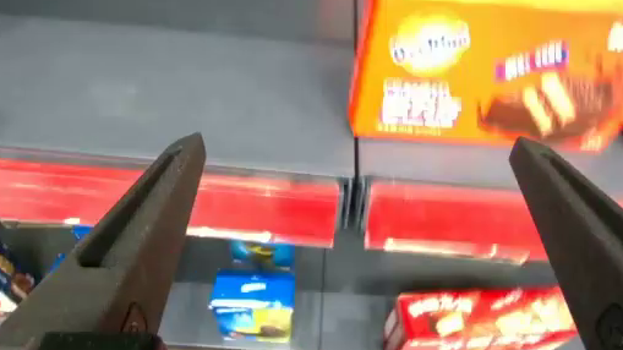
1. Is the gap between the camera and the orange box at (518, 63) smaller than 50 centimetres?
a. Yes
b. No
a. Yes
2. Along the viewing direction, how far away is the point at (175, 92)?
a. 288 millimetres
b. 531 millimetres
a. 288 millimetres
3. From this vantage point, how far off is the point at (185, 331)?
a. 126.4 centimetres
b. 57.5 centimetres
b. 57.5 centimetres
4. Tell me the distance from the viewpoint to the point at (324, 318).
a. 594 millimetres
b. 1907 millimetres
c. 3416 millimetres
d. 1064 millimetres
a. 594 millimetres
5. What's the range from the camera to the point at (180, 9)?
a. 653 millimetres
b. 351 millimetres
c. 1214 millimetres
b. 351 millimetres
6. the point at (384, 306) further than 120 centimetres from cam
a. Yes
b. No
b. No
